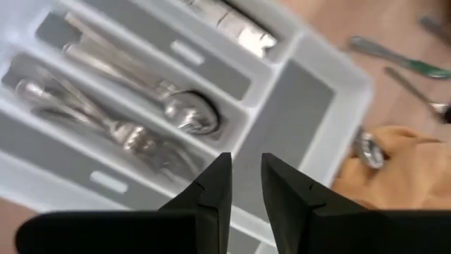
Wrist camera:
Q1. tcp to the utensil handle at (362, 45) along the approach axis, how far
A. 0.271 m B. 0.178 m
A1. A. 0.271 m

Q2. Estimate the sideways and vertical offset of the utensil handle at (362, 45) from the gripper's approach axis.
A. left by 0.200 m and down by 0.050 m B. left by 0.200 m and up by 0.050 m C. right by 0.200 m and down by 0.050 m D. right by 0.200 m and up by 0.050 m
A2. D. right by 0.200 m and up by 0.050 m

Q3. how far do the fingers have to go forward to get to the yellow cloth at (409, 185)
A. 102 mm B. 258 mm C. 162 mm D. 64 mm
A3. C. 162 mm

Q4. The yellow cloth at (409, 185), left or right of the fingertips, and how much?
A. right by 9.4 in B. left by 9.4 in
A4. A. right by 9.4 in

